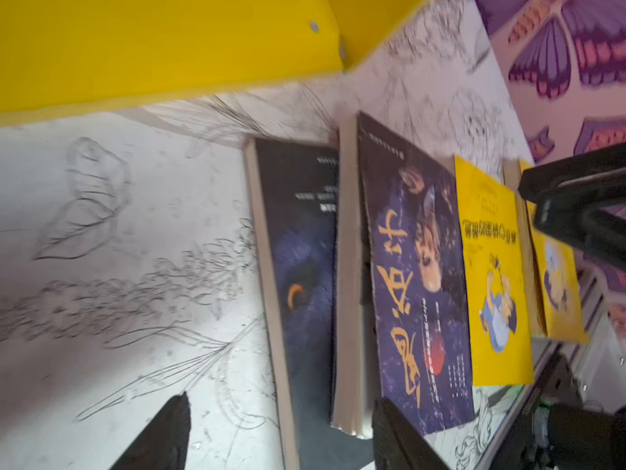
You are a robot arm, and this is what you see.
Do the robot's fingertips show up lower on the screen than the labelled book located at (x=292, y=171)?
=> Yes.
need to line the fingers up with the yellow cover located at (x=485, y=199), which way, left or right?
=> Pretty sure it's right.
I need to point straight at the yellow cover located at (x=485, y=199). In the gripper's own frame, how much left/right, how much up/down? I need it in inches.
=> The in-plane displacement from the gripper axis to the yellow cover located at (x=485, y=199) amounts to 9.3 in to the right and 1.0 in down.
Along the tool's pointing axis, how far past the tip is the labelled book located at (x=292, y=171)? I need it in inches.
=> Around 6.2 in to go.
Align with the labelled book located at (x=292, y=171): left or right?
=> The answer is right.
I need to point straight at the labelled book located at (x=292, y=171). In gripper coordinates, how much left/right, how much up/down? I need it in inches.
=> The gripper should go 0.5 in to the right and 1.2 in up.
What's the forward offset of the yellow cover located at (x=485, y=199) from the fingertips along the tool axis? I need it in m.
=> Something like 0.262 m.
